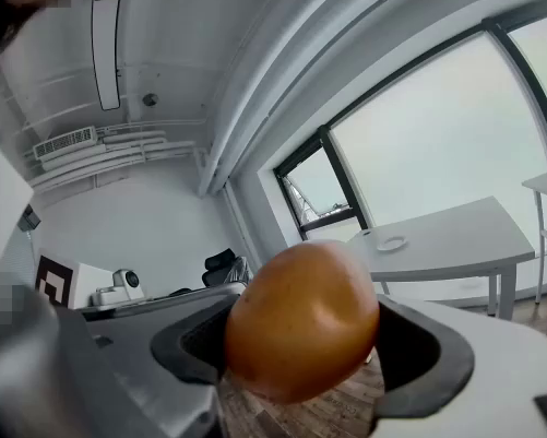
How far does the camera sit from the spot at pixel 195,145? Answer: 235.6 centimetres or so.
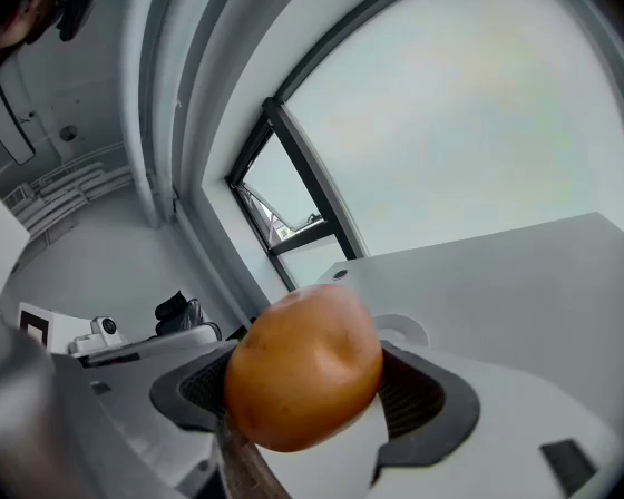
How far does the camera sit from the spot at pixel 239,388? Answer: 6.0 centimetres or so.
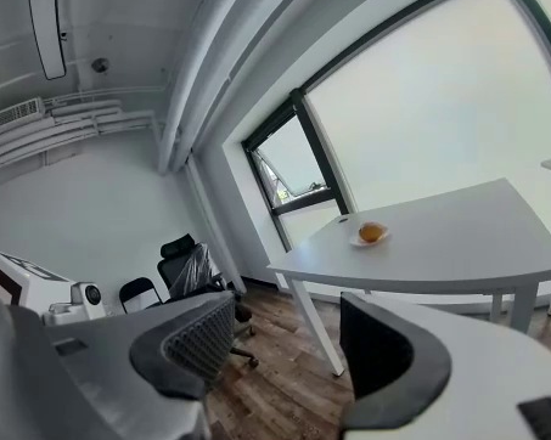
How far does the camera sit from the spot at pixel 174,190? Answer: 233.9 centimetres or so.
